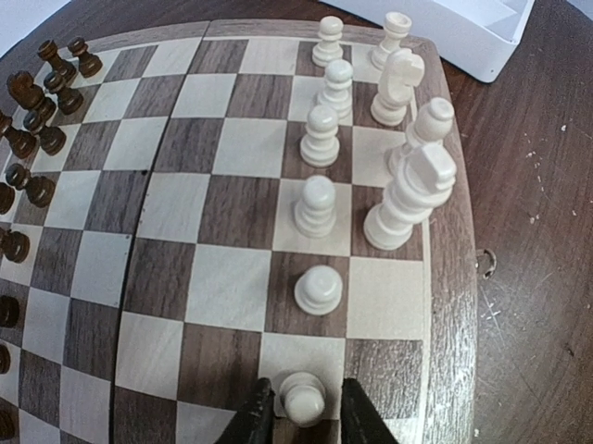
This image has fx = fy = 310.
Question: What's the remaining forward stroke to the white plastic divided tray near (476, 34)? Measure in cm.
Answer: around 13.1 cm

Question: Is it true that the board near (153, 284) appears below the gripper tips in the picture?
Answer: no

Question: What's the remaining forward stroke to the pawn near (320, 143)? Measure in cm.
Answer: around 5.9 cm

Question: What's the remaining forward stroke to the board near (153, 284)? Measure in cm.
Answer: around 2.9 cm

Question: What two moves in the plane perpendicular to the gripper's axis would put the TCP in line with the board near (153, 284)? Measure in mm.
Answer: left by 61 mm / up by 22 mm

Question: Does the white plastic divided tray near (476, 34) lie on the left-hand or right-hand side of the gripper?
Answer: right

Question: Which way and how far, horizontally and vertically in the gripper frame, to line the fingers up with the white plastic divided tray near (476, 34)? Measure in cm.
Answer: right by 10.9 cm / up by 14.0 cm

